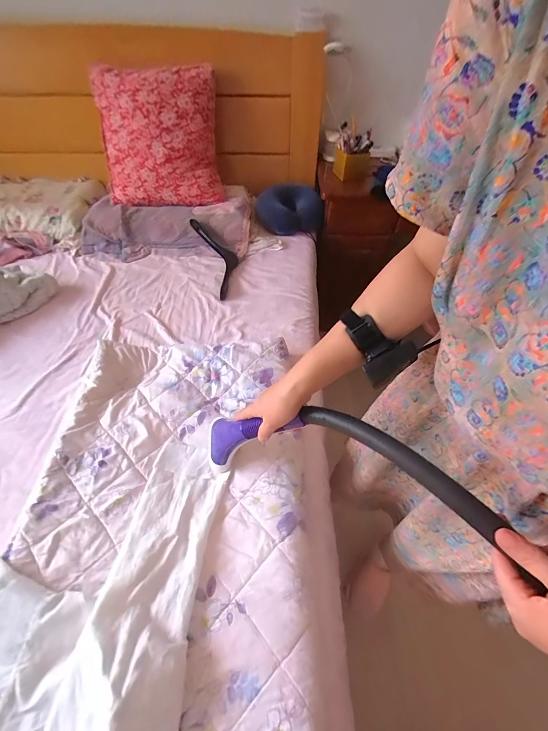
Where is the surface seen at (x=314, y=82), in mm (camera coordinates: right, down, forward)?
(145, -1016, 1130)

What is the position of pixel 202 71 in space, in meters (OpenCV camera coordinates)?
(-0.269, -1.101, 1.175)

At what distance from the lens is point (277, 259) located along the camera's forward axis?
1208 millimetres

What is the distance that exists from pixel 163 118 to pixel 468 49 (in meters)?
1.374

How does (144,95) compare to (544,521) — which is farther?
(144,95)

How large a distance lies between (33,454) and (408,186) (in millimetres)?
900

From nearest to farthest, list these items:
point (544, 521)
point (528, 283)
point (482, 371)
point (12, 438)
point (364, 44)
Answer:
1. point (528, 283)
2. point (482, 371)
3. point (544, 521)
4. point (12, 438)
5. point (364, 44)

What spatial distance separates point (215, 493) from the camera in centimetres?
60.8

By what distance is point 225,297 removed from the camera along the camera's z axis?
105.9 centimetres

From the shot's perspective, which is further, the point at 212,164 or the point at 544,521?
the point at 212,164

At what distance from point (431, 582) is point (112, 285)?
127.0cm

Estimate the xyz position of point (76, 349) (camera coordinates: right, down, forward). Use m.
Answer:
(-0.592, -0.049, 0.939)

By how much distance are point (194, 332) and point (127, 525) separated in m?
0.562

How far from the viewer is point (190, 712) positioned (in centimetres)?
41.9

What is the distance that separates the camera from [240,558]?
1.738 ft

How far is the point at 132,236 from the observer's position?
1.290m

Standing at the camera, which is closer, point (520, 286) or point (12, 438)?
point (520, 286)

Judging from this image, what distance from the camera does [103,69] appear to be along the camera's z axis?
122.8cm

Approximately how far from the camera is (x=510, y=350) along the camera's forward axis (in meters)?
0.231

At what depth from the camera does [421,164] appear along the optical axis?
23.5 cm

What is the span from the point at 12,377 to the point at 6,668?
2.198 feet

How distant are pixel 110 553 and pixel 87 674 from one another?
15.7 centimetres

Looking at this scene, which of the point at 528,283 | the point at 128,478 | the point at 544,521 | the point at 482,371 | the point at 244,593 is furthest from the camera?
the point at 128,478
